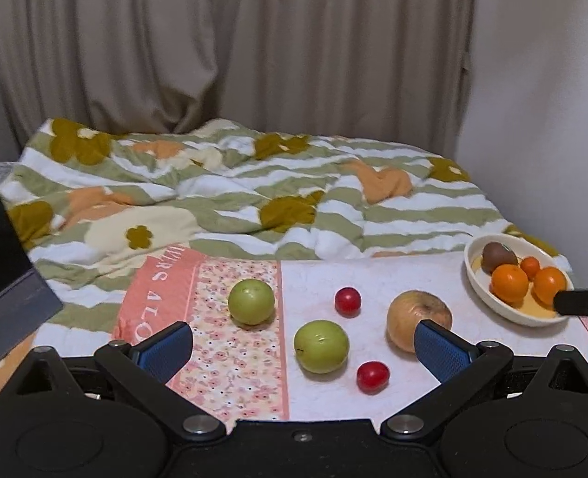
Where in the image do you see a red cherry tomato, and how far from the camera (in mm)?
(372, 376), 311 mm

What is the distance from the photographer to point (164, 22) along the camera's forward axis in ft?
3.453

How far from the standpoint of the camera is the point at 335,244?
0.763 m

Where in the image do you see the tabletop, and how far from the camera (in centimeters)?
(397, 274), 46.7 centimeters

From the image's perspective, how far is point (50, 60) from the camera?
41.69 inches

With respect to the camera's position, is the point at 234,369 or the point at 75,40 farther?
the point at 75,40

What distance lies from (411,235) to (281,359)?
0.626 meters

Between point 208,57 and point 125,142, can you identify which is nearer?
point 125,142

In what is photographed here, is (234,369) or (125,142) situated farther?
(125,142)

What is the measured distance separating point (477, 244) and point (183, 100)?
47.15 inches

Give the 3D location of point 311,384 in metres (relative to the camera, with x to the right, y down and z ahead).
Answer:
(0.017, 0.145, 0.325)

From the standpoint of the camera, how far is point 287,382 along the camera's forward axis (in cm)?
32.5

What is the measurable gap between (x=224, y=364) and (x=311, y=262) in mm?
201

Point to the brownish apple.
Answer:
(417, 315)

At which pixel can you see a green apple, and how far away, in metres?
[321, 346], 0.315 metres

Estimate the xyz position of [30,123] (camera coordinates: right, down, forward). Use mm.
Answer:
(-1199, -528, 1180)

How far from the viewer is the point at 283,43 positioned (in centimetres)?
127.5

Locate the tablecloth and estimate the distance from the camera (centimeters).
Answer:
(234, 368), 33.4 centimeters

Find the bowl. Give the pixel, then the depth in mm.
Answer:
[473,274], 423 mm

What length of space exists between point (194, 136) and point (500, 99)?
1200 mm

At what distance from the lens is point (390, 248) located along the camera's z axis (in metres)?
0.812

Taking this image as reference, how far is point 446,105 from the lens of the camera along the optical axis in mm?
1399

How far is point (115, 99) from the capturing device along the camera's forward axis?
1.203 meters
